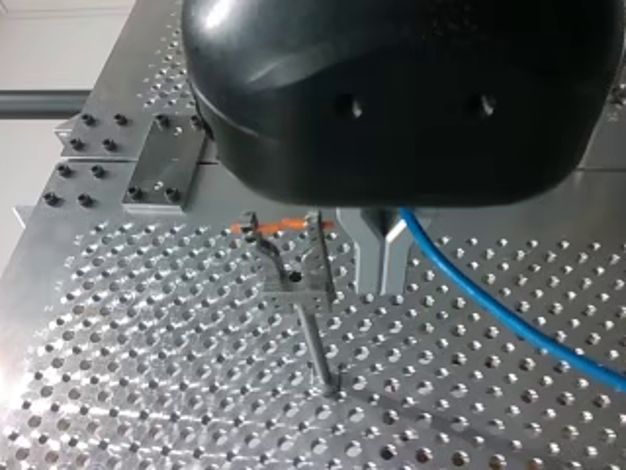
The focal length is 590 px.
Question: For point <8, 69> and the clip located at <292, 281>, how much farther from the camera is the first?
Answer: The gap is 1502mm.

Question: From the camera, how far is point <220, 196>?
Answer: Close to 467mm.

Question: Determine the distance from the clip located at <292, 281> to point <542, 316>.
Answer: Approximately 189mm.

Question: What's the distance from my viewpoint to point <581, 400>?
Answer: 337mm or so.

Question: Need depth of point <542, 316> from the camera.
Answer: Approximately 372mm.

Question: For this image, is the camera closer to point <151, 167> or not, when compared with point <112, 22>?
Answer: Yes.

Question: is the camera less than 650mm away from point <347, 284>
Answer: Yes.

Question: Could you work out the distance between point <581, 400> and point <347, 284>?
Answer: Around 161mm, point to point.

